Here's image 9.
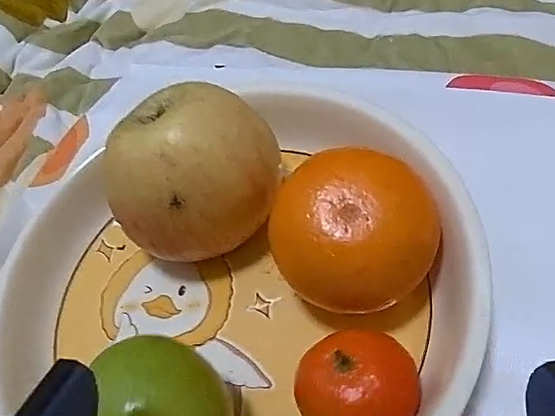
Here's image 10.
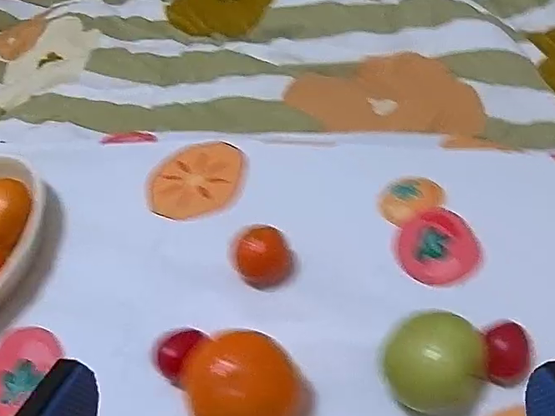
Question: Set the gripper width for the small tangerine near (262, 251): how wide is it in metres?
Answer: 0.038 meters

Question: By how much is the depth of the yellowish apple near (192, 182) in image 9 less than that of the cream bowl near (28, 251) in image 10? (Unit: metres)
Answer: 0.173 meters

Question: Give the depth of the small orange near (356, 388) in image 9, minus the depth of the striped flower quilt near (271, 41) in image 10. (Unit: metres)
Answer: -0.704 meters

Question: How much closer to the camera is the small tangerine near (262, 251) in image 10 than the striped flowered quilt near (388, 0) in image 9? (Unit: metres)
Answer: 0.302 meters

